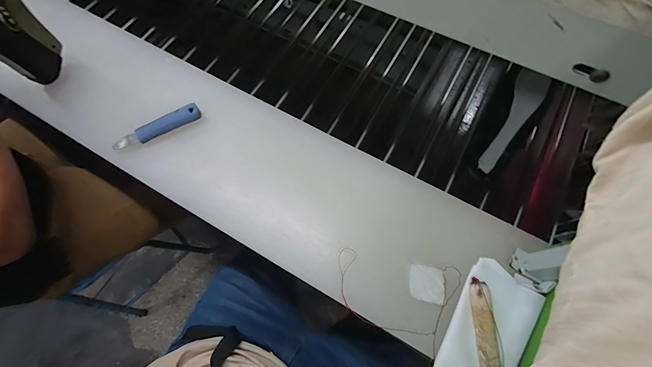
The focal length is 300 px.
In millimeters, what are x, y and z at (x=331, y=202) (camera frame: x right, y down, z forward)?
(9, 33, 527)

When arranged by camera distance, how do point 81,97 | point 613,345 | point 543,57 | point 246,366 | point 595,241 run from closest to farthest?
point 613,345 < point 595,241 < point 543,57 < point 246,366 < point 81,97

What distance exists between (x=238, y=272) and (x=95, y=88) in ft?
1.560

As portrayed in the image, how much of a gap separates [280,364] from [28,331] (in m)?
1.125

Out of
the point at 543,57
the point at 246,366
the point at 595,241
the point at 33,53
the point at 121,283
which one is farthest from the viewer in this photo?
the point at 121,283

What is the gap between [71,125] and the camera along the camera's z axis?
0.567m

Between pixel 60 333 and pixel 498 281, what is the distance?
1.397m

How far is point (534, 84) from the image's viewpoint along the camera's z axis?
526mm

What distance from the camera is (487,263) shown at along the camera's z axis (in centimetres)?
44.2

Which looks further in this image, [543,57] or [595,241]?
[543,57]

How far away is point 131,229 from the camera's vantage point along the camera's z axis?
662 millimetres

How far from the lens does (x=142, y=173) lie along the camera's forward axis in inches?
20.38

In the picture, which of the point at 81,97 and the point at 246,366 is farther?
the point at 81,97

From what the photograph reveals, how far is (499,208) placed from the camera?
1.805 ft

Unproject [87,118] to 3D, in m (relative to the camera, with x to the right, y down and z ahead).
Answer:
(-0.460, -0.125, 0.573)

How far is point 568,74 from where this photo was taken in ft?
0.898

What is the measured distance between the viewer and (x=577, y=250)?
0.189m

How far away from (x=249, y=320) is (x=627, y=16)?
0.633m

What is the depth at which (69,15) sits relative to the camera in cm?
64.6

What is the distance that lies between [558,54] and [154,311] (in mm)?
1351

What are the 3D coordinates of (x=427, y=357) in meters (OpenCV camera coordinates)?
(0.139, 0.237, 0.405)

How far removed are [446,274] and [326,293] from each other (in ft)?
0.598
